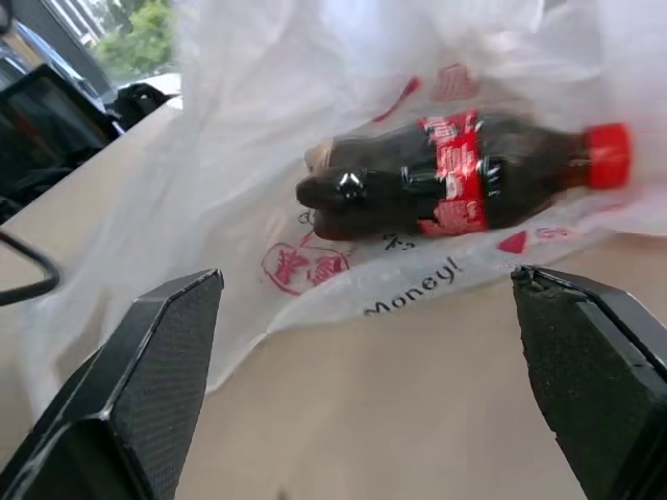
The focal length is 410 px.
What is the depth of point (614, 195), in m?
0.162
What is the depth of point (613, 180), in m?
0.155
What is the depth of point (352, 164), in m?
0.195
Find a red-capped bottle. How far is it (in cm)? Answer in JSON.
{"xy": [466, 172], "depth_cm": 16.8}
